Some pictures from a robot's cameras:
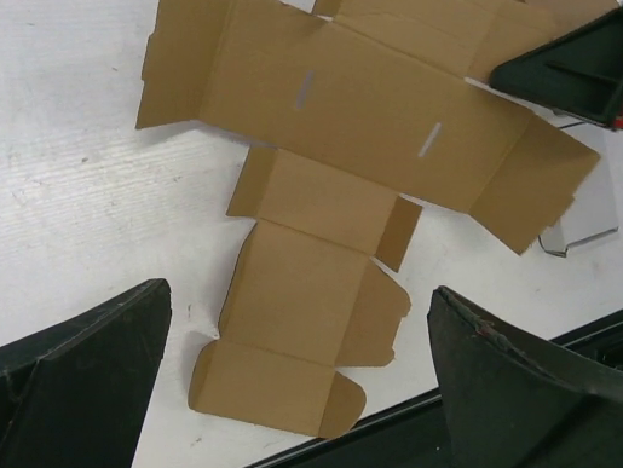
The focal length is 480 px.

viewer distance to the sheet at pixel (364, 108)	343 millimetres.
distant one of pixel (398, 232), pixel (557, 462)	Pixel (398, 232).
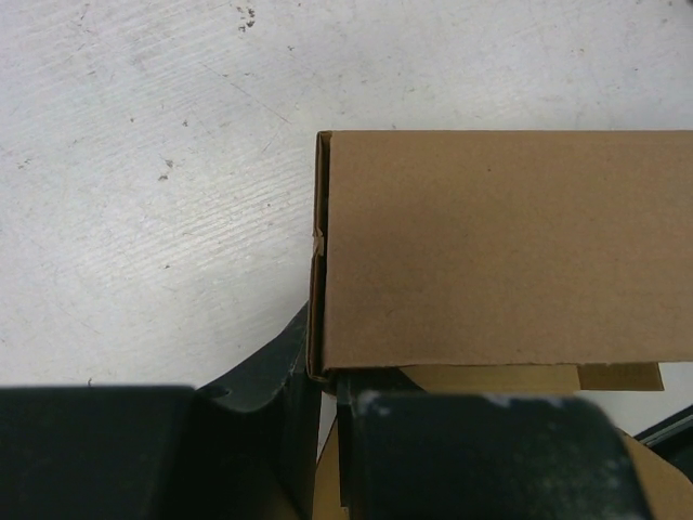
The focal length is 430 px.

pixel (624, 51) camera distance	218 millimetres.
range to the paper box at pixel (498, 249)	97 millimetres.
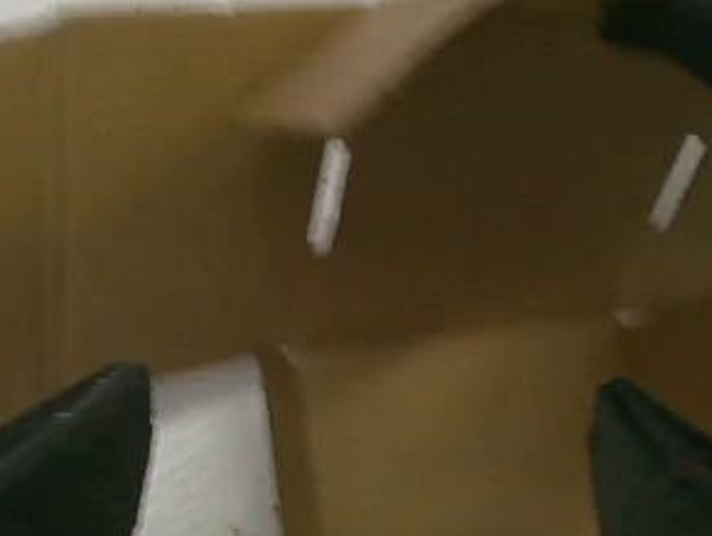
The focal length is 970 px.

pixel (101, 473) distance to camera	130 millimetres.
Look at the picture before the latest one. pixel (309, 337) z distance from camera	102 millimetres.
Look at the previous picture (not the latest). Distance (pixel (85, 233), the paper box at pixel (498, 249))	176 millimetres.
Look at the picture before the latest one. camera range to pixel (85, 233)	188 millimetres.
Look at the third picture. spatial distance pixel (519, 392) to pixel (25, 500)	199 millimetres.
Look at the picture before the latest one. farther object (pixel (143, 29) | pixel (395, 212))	Pixel (143, 29).
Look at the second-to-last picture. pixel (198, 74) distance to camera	193 millimetres.
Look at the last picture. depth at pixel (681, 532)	100 millimetres.
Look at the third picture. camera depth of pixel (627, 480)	125 millimetres.
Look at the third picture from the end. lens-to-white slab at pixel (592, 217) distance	482 millimetres.
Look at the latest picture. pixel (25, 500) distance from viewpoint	105 millimetres.
